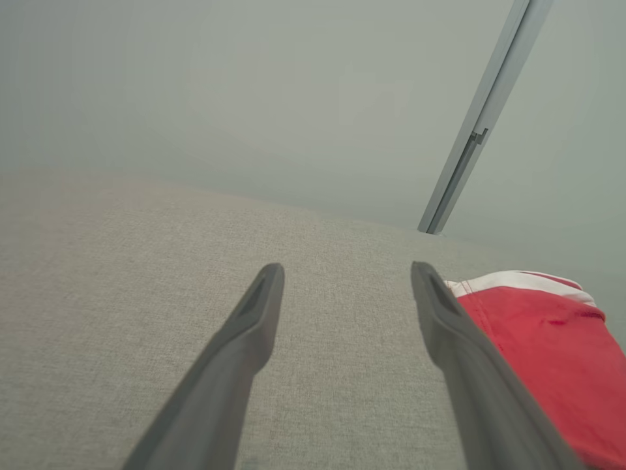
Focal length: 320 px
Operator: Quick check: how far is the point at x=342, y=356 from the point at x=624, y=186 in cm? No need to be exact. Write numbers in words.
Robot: Ninety-one centimetres
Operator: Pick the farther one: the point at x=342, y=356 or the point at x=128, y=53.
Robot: The point at x=128, y=53
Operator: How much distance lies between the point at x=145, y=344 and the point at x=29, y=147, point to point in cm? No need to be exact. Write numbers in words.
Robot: Sixty-seven centimetres
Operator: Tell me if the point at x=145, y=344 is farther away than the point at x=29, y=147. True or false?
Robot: False
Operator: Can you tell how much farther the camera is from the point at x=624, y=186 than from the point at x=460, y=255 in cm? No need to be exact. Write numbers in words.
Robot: Twenty-nine centimetres
